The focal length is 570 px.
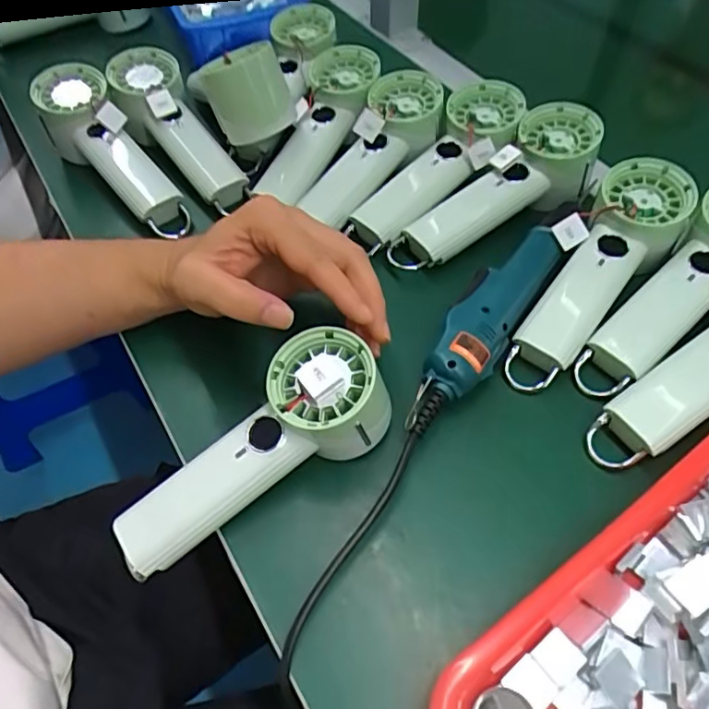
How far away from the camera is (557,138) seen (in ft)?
1.482

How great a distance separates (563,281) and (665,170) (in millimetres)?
113

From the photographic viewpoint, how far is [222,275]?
1.075ft

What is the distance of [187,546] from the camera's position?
32.3cm

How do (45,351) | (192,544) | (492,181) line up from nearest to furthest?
(192,544)
(45,351)
(492,181)

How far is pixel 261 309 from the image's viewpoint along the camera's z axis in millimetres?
325

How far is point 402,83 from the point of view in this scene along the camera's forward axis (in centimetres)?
47.3

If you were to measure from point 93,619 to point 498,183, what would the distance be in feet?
1.480

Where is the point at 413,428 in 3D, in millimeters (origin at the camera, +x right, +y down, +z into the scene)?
(36, 46, 352)

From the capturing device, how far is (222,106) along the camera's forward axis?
18.36 inches

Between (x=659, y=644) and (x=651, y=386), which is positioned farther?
(x=651, y=386)

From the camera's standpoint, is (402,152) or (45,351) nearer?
(45,351)

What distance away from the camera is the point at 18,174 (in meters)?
0.754

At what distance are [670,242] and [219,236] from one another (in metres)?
0.311

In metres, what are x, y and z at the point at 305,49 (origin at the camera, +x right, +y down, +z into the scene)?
(-0.045, -0.277, 0.520)

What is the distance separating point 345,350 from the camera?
1.091 ft

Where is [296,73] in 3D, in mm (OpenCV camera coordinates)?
(-54, -262, 534)

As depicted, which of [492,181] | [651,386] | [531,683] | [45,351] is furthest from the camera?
[492,181]

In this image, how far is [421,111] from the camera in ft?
1.579

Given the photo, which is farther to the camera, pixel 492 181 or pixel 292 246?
pixel 492 181

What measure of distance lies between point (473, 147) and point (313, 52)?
0.191m

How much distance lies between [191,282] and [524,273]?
23.0 cm

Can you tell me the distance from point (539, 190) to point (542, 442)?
0.206 meters
